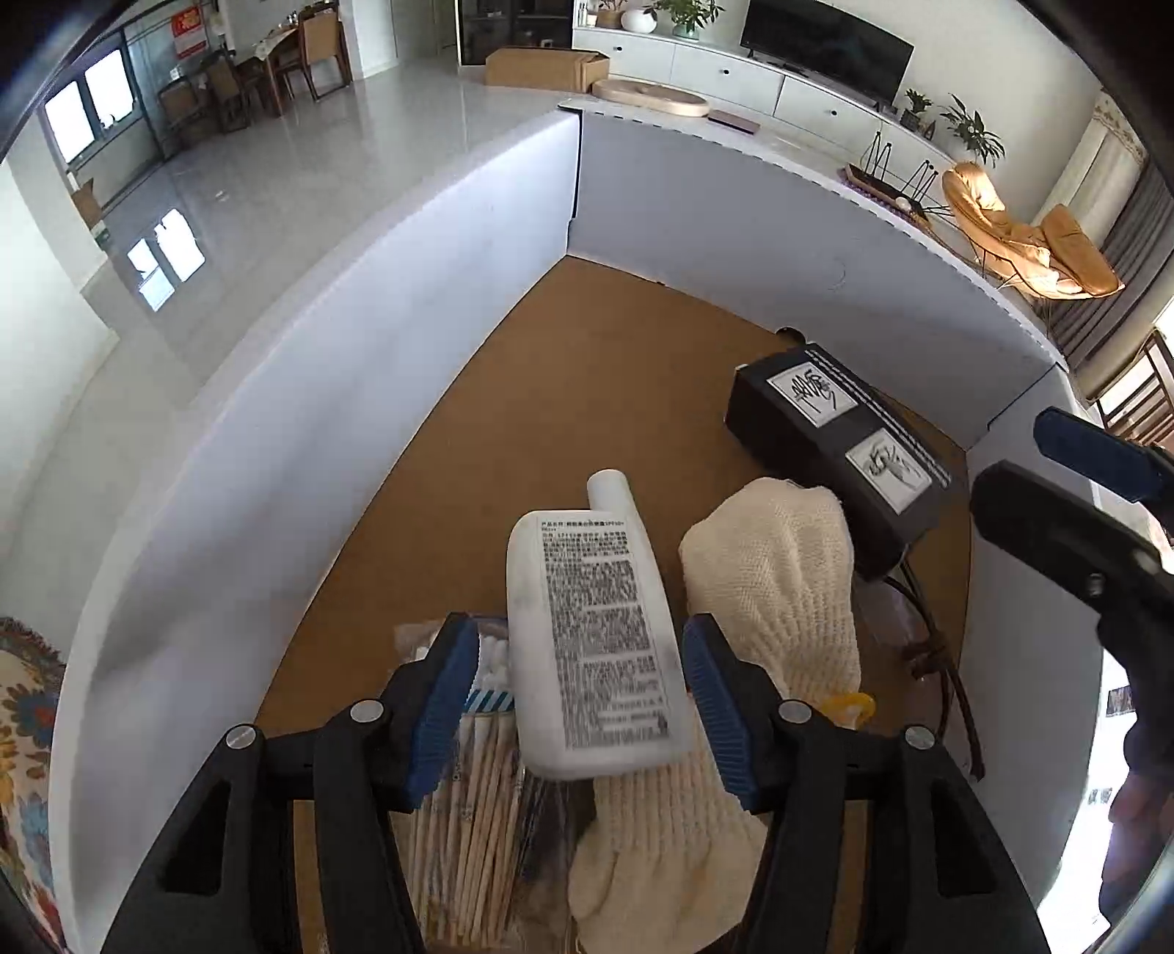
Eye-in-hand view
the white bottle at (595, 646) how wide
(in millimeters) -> 46 mm
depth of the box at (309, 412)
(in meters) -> 0.130 m
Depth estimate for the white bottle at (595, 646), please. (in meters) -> 0.119 m
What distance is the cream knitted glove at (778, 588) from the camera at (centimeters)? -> 12.9 cm
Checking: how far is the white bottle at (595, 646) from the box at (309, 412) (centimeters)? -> 11.8 cm
